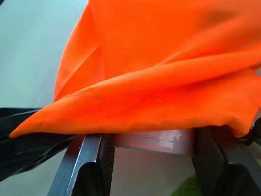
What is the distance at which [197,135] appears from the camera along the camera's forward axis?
77mm

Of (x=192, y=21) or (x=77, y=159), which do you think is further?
(x=192, y=21)

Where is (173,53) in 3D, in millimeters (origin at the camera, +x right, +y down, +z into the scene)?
(19, -20, 79)

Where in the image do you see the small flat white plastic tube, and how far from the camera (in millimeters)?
(154, 140), 72 millimeters

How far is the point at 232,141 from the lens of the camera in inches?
2.46

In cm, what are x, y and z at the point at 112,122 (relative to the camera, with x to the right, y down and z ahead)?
(-0.6, 0.9, 6.5)

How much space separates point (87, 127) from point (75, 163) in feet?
0.043

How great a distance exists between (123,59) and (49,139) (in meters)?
0.052

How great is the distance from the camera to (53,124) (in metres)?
0.065

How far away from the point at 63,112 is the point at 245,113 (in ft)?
0.219

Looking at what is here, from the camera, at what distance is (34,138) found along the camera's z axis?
0.071 metres

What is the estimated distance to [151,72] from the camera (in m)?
0.067

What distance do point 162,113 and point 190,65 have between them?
21mm

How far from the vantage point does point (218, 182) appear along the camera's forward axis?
6.1 cm

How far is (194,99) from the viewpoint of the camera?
67mm

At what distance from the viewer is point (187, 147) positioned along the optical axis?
0.075m
